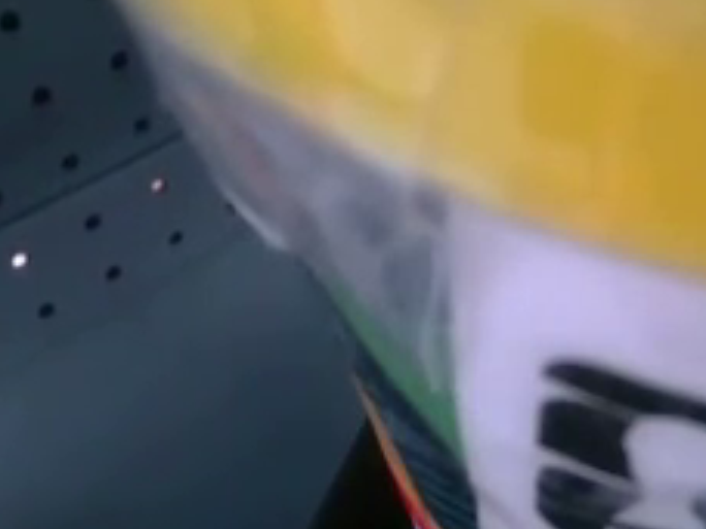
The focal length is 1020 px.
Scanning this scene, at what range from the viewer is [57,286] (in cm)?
36.1

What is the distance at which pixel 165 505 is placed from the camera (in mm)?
328

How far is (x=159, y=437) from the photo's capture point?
344 millimetres

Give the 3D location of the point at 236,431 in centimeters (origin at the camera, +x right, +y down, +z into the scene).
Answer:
(-3.5, 5.5, 34.4)

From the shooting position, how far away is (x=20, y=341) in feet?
1.182

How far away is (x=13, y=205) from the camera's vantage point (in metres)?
0.340

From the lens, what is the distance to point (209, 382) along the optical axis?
1.173ft

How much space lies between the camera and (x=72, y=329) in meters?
0.371

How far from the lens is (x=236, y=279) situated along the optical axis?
38.7 cm

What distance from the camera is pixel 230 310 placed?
37.8cm
